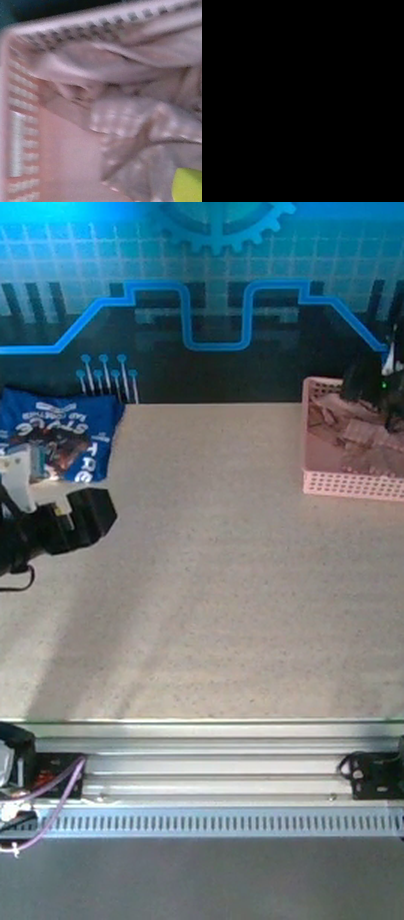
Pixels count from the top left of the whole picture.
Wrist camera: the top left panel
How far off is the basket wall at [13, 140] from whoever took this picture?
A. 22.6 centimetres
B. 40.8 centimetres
A.

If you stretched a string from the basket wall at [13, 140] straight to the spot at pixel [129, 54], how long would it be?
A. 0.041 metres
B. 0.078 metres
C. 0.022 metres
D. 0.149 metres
D.

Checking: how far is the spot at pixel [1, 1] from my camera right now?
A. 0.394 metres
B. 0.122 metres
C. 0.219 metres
C.

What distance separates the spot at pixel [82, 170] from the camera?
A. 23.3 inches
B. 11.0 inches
B.

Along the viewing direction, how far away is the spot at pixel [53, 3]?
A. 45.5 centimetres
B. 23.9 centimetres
B.

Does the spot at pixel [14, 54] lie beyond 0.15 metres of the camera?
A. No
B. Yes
B.

